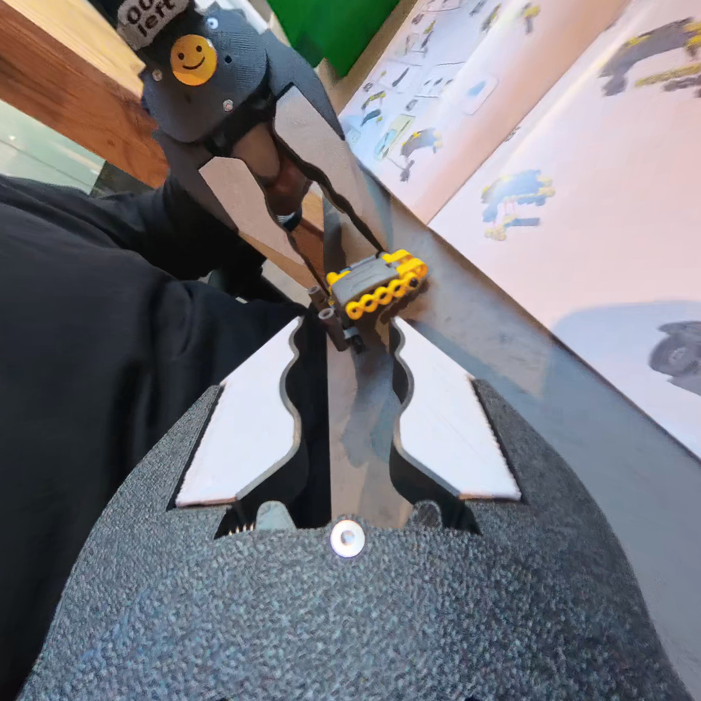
<question>Say the depth of the point at x=451, y=271. [centimeters] Digits only.</question>
<answer>14.8</answer>
<question>Please tell me the depth of the point at x=264, y=475 as seen from the camera. [centimeters] Digits only.</question>
<answer>6.6</answer>
<question>What distance is the point at x=21, y=506 from the camera at in centimeters? Digits only.</question>
<answer>15.0</answer>
<question>What's the length of the vector from the point at x=264, y=475 to the point at x=451, y=271 in centimeters? Digits only.</question>
<answer>12.8</answer>
